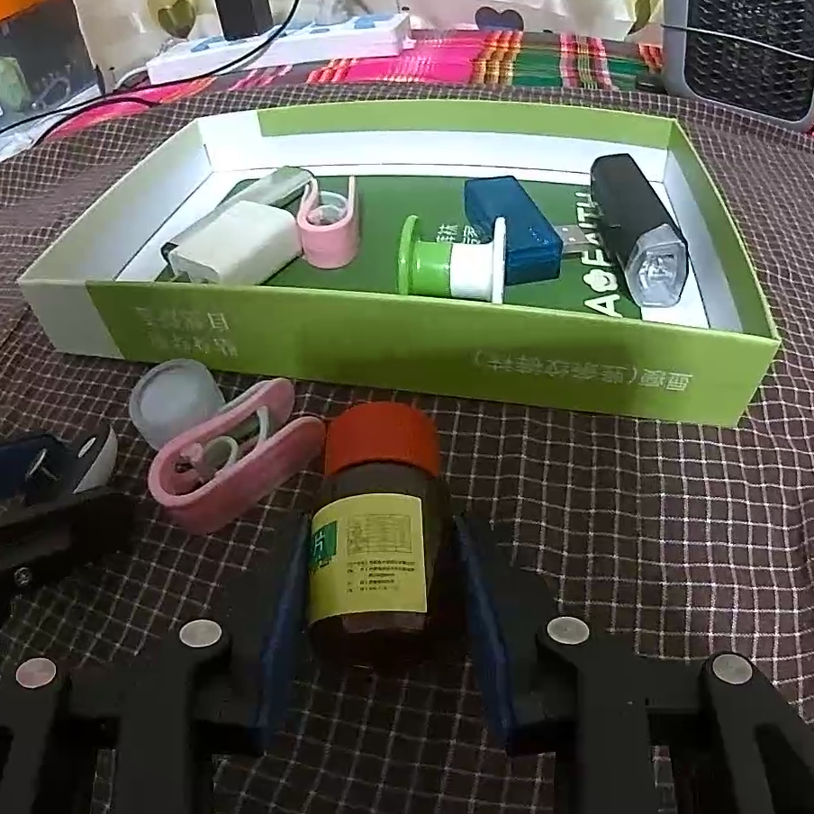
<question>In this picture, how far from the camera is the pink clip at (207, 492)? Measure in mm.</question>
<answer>Estimated at 129 mm.</answer>
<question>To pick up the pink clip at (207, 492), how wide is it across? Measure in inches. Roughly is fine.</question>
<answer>I'd estimate 1 in.</answer>
